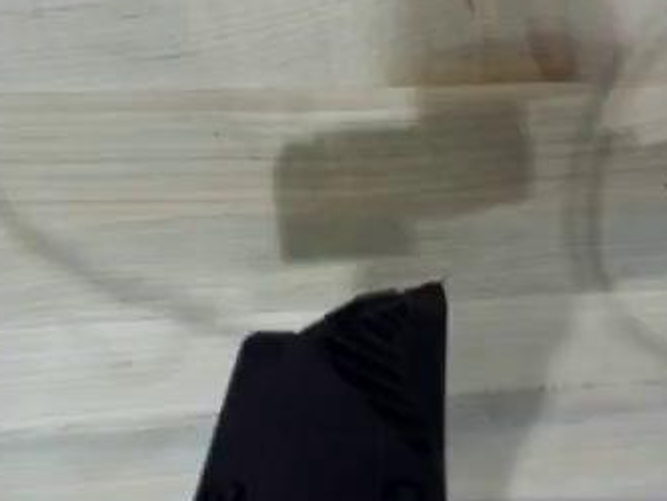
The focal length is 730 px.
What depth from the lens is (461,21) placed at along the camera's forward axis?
266 mm

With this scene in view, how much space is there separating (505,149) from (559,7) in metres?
0.057

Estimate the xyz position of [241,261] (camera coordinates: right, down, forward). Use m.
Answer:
(-0.036, 0.004, 0.301)

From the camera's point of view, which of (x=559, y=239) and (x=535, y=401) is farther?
(x=535, y=401)

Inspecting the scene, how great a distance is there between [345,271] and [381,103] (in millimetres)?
71

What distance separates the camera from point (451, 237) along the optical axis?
0.974 ft

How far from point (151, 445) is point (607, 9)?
0.262 m

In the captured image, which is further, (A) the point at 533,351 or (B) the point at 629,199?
(A) the point at 533,351

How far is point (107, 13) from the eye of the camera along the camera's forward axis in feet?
0.878

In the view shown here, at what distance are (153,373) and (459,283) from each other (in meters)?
0.133

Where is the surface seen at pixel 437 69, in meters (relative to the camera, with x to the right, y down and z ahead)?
(0.039, -0.068, 0.272)

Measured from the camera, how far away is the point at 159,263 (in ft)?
0.989

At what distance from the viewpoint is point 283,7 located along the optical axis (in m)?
0.265

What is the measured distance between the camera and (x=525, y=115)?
0.912ft

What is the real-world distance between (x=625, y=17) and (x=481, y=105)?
0.210 ft

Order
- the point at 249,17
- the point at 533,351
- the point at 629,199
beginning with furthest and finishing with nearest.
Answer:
the point at 533,351 > the point at 629,199 > the point at 249,17

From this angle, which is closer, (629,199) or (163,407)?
(629,199)

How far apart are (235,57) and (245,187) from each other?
1.92 inches

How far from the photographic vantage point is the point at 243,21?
0.267 meters

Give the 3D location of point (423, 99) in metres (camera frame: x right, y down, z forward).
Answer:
(0.034, -0.058, 0.276)

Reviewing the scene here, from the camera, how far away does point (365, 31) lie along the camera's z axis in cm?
26.8

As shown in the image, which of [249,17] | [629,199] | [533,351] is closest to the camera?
[249,17]

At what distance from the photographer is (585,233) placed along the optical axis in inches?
11.65
